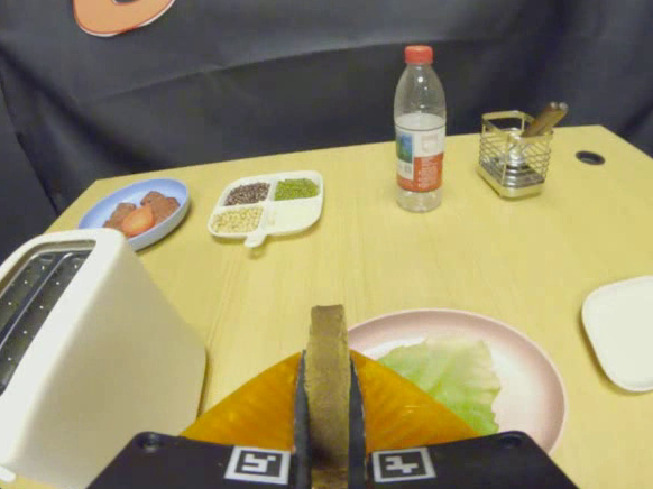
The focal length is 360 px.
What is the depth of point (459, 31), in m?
0.689
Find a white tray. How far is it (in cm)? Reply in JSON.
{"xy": [287, 214], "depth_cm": 49.0}
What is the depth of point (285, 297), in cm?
36.7
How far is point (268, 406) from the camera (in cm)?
9.4
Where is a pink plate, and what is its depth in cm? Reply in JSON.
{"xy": [532, 405], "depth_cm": 19.8}
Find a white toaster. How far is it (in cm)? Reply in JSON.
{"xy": [67, 369], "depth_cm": 11.7}
